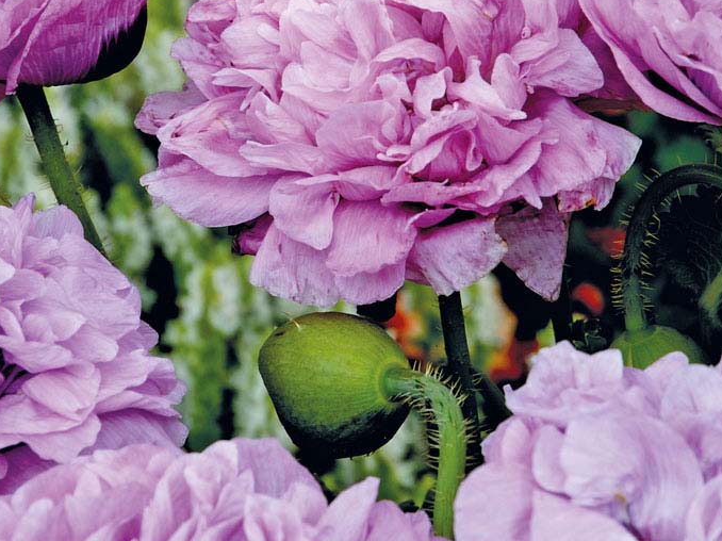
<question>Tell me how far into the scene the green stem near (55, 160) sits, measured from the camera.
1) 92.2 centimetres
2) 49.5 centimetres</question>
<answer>2</answer>
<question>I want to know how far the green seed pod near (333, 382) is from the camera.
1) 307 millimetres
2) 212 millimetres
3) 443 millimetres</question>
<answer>3</answer>
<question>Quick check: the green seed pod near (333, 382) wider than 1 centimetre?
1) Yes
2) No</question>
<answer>1</answer>
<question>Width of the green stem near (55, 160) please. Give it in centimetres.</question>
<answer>0.5 centimetres</answer>
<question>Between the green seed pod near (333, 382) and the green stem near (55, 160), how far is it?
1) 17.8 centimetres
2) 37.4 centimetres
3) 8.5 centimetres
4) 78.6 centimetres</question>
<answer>3</answer>
